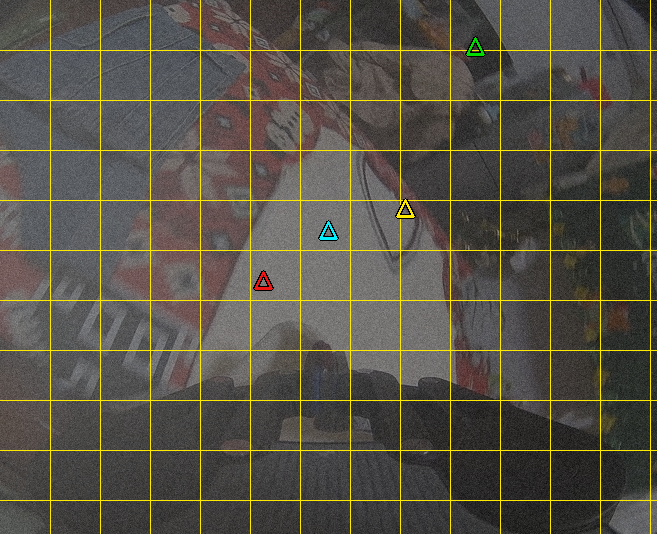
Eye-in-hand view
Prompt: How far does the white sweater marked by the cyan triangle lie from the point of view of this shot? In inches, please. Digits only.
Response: 14

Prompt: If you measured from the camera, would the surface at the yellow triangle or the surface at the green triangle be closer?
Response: surface at the yellow triangle

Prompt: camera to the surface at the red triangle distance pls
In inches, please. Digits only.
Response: 10

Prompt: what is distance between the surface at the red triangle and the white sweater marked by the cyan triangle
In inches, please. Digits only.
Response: 5

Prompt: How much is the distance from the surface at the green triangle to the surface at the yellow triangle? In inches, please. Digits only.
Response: 57

